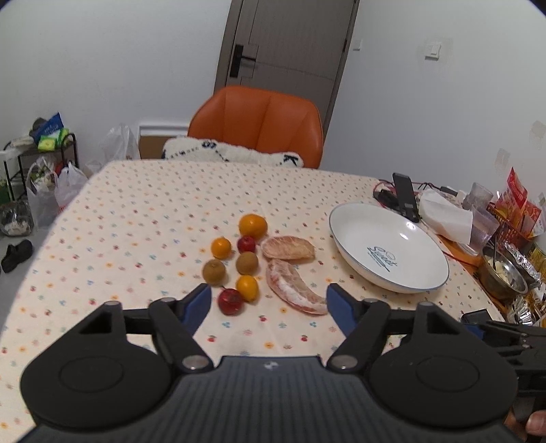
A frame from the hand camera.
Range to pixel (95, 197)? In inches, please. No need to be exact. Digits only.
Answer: 14
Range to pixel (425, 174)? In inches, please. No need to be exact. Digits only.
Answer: 40
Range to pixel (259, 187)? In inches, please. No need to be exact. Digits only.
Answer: 19
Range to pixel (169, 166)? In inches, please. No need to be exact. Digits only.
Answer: 19
